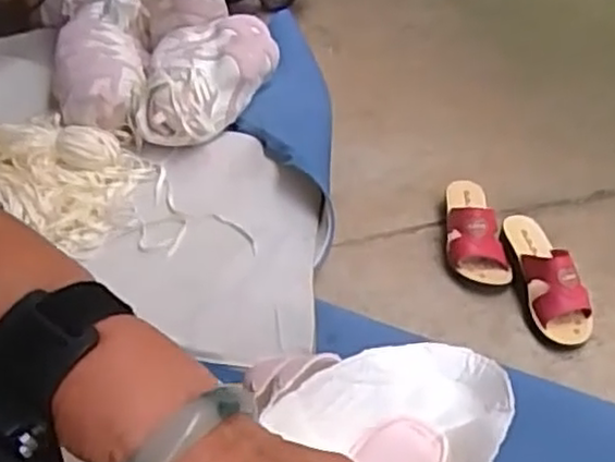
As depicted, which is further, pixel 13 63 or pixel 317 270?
pixel 13 63

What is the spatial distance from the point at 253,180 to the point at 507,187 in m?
0.428

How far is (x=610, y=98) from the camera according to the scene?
1.476 metres

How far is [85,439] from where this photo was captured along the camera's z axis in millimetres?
268

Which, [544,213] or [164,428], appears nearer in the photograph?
[164,428]

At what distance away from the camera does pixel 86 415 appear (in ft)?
0.873

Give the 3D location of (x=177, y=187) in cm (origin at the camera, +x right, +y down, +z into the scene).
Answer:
(-21.1, -7.0, 120.9)

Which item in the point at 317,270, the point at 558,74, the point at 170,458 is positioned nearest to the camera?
the point at 170,458

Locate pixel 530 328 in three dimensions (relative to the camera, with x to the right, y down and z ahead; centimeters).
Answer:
(31.0, 13.5, 101.7)

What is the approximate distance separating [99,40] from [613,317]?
93.1cm

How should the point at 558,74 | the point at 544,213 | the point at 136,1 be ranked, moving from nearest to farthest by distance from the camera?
1. the point at 544,213
2. the point at 136,1
3. the point at 558,74

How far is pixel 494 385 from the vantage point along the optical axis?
23.27 inches

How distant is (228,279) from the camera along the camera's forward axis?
1068 mm

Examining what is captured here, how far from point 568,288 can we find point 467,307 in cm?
14.3

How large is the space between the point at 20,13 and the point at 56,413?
4.334 feet

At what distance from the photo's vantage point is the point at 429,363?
23.43 inches

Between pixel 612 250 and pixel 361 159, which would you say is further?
pixel 361 159

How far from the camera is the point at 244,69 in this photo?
48.71 inches

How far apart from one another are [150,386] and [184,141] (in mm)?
996

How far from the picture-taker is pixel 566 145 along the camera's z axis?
1.348 m

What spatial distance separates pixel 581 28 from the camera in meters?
1.673

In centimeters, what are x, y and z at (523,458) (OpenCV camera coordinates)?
(24.8, 26.1, 84.2)

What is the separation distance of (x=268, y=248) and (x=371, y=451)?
0.561m
